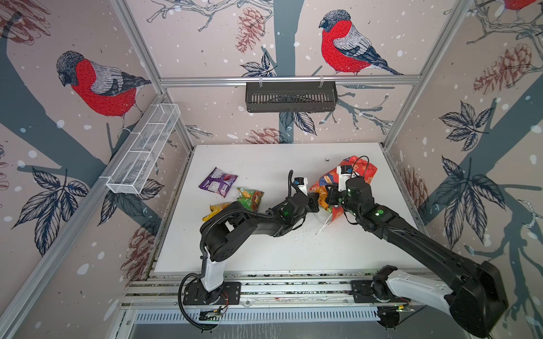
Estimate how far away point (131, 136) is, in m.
0.77
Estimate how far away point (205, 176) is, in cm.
106.8
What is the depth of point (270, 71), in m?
0.94
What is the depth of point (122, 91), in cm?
75.8
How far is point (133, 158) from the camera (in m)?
0.75
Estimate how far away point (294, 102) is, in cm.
106.5
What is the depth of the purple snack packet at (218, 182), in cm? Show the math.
Actual size ~ 10.5 cm
Endpoints: (214, 191), (222, 172)
Size in pixels = sqrt((222 - 214)**2 + (191 - 172)**2) = 21 px
Focal length ~ 210 px
Depth = focal length * actual size / size in pixels = 210 * 10.5 / 21 = 105.0 cm
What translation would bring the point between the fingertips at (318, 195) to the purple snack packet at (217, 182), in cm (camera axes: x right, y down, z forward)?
-47.0, -4.4, 13.1
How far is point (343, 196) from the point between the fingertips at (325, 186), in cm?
13.2
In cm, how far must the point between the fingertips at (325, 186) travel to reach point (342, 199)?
13.6
